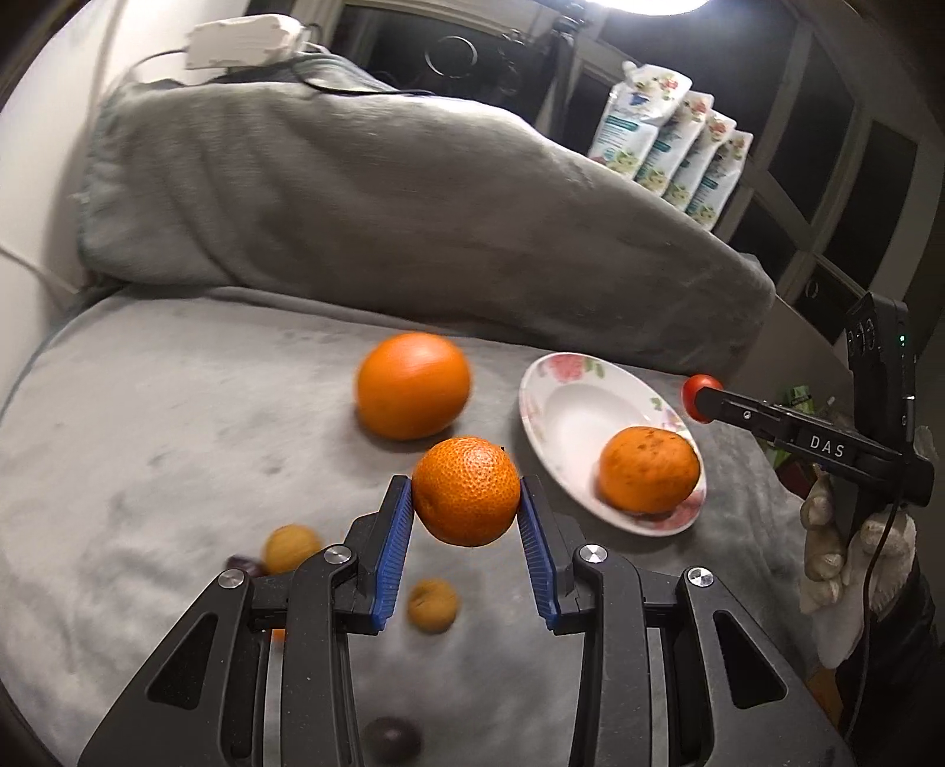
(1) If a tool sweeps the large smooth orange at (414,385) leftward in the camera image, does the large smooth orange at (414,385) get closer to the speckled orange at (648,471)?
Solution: No
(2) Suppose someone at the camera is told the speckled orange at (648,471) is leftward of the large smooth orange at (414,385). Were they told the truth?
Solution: No
